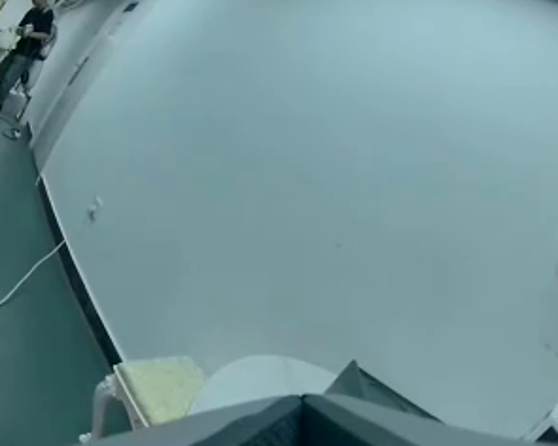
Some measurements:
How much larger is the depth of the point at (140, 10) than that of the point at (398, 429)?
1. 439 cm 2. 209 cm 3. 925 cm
2.
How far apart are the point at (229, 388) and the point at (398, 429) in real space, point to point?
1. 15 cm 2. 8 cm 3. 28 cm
3.
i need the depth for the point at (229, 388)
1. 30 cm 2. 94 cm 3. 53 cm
1.
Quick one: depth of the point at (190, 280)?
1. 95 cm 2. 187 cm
1.
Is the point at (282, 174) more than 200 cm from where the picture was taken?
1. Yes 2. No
2.
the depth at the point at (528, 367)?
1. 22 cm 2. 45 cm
2.
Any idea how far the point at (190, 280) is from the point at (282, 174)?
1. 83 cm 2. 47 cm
2.
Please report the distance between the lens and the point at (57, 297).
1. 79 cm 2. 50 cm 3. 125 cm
3.
